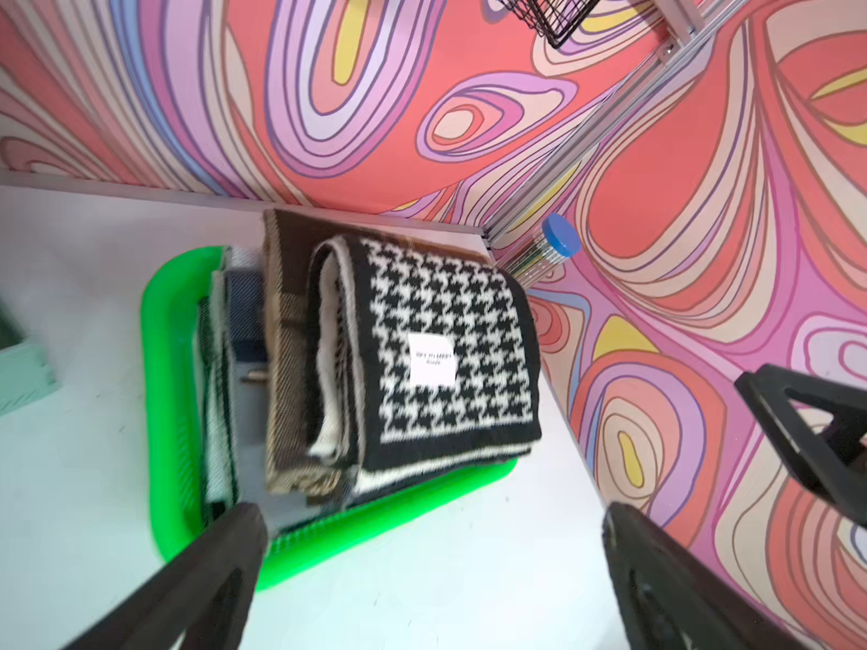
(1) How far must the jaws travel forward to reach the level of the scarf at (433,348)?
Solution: 20.7 cm forward.
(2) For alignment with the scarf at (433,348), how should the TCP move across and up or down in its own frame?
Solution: 0.3 cm right, 7.4 cm down.
